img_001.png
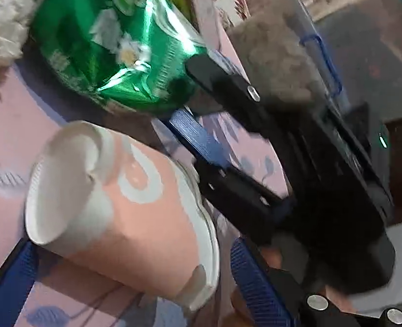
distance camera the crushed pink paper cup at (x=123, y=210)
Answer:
10.9cm.
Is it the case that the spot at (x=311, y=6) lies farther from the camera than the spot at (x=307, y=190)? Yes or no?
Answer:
Yes.
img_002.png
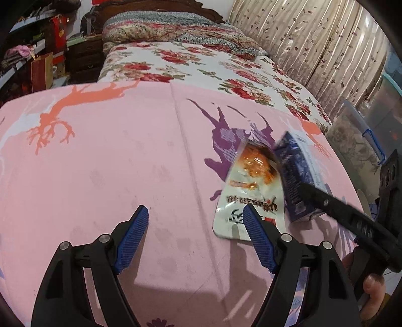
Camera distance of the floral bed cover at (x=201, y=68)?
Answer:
59.6cm.
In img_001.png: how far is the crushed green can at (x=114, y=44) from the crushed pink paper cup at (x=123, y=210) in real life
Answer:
9.2cm.
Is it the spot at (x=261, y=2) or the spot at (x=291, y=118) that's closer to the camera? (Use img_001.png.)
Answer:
The spot at (x=291, y=118).
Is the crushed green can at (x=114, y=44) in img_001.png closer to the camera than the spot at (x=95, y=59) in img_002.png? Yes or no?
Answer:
Yes.
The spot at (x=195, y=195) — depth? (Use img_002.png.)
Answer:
15.4cm.
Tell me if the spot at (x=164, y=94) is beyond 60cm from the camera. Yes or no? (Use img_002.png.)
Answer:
No.
